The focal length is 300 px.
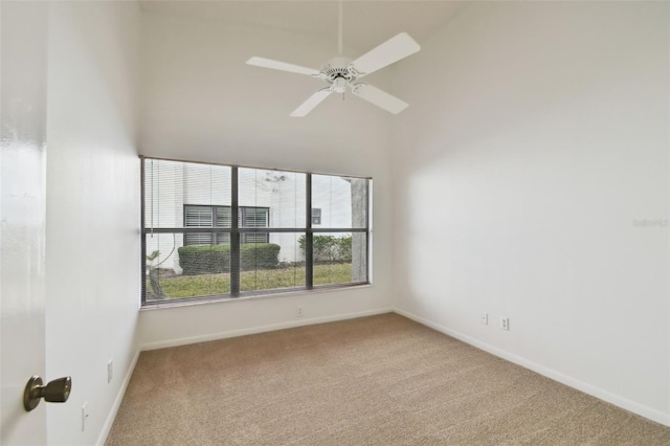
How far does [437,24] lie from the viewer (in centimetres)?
362

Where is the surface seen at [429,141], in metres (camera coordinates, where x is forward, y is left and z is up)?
(3.78, -1.18, 1.01)

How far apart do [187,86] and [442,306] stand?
382cm

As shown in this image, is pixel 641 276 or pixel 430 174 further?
pixel 430 174

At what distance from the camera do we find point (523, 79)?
109 inches

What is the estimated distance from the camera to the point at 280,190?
374cm

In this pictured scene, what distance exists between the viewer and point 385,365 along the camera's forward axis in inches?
110

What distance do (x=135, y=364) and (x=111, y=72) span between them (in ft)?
7.93

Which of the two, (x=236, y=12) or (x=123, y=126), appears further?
(x=236, y=12)

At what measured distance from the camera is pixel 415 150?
4.00 m

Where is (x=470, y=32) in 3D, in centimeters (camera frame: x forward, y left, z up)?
(329, -147, 206)

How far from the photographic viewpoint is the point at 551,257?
8.42 feet

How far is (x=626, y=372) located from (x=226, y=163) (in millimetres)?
3935

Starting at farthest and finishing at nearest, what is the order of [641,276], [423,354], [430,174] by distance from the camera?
1. [430,174]
2. [423,354]
3. [641,276]

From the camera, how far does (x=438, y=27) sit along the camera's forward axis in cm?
366

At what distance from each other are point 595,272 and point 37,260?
3.10 metres

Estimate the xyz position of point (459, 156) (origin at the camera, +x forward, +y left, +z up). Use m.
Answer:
(3.41, -1.40, 0.75)

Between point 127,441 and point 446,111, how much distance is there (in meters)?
4.05

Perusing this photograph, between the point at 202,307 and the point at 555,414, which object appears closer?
the point at 555,414

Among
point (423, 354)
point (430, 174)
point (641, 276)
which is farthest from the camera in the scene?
point (430, 174)

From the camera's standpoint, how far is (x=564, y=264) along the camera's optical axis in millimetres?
2480

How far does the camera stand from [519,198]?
2.80 meters

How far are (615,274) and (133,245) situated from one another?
3.92 metres
